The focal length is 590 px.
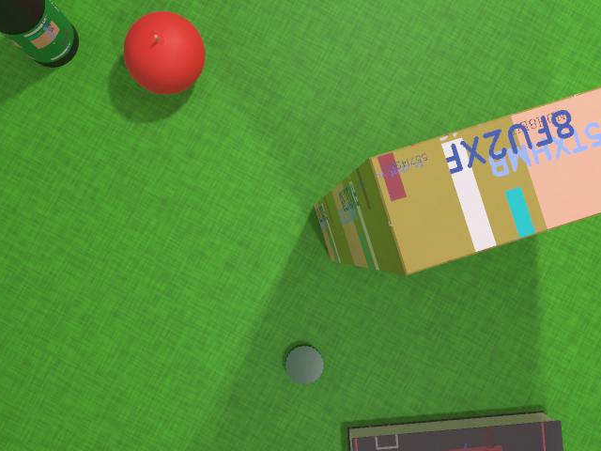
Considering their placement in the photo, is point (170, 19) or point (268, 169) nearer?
point (170, 19)

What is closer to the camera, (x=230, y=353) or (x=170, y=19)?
(x=170, y=19)

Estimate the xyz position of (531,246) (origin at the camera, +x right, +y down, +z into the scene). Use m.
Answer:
(0.215, 0.020, 0.554)

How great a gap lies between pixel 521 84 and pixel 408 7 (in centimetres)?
12.9

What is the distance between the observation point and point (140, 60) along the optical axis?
479mm

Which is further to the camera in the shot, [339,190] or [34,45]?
[34,45]

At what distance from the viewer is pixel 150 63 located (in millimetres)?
478

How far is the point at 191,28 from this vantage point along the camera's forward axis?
1.610ft

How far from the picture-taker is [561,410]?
55.0cm

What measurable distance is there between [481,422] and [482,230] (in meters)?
0.33

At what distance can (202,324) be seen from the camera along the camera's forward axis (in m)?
0.53

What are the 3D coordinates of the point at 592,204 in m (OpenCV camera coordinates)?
(0.129, -0.009, 0.262)

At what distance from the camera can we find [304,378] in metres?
0.53

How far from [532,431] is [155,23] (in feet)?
1.55

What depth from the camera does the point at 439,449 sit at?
510 millimetres

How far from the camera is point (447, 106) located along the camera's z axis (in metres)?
0.55

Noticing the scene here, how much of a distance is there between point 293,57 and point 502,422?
0.38m

